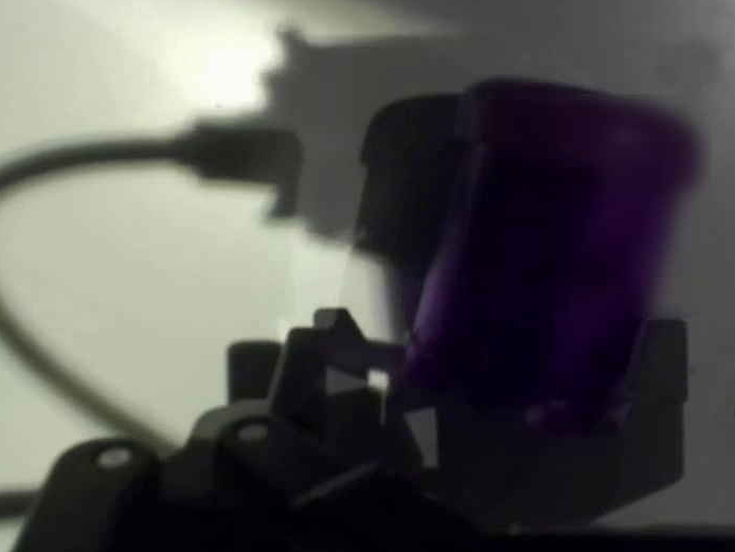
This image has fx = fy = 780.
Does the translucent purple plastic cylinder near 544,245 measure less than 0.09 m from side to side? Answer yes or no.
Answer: yes
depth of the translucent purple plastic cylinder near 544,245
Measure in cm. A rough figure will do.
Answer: 14 cm
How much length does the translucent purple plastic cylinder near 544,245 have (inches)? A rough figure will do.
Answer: 2 in
